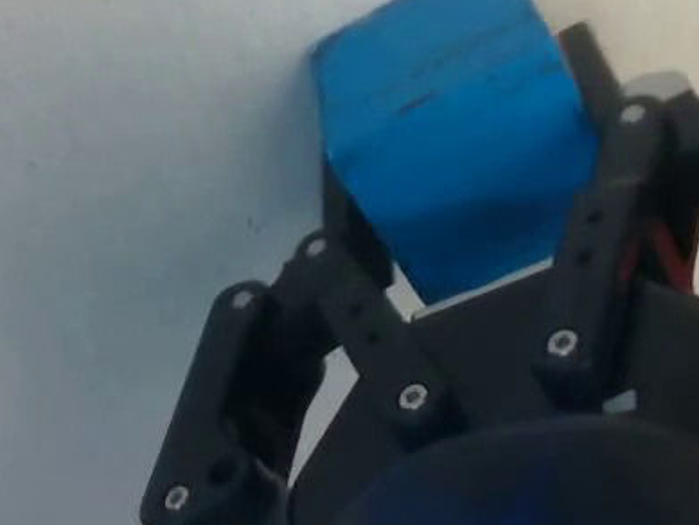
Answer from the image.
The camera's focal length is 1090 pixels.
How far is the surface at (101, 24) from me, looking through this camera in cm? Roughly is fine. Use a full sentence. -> The estimated depth of the surface at (101, 24) from the camera is 25 cm.
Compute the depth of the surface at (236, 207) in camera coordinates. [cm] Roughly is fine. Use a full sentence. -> The surface at (236, 207) sits 28 cm from the camera.
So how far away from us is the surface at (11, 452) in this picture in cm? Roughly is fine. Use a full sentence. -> The depth at the surface at (11, 452) is 32 cm.
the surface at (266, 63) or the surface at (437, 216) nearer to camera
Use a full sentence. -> Between the surface at (266, 63) and the surface at (437, 216), the one that comes first in depth is the surface at (437, 216).
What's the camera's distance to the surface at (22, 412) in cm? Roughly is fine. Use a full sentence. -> The distance between the lens and the surface at (22, 412) is 31 cm.
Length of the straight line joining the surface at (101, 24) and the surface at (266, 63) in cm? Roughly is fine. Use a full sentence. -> The Euclidean distance from the surface at (101, 24) to the surface at (266, 63) measures 4 cm.
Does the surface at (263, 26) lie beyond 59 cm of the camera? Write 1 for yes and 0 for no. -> 0
